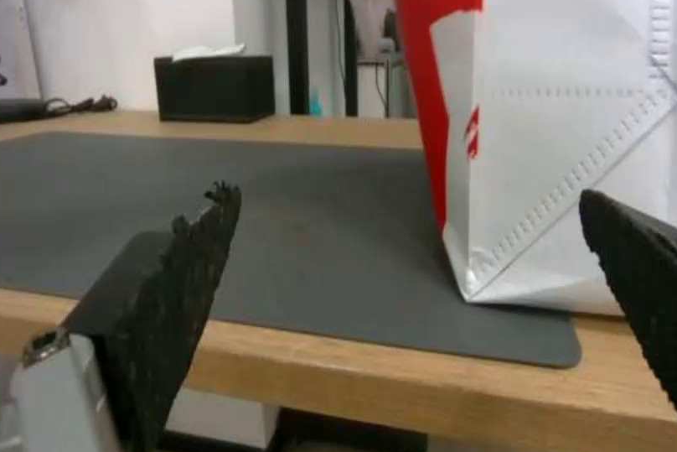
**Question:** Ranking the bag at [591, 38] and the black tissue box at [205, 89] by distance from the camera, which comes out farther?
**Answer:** black tissue box

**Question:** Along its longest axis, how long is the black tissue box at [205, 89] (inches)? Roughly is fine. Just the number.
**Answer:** 9

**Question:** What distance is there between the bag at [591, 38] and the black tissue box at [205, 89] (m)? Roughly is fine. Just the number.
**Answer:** 0.73

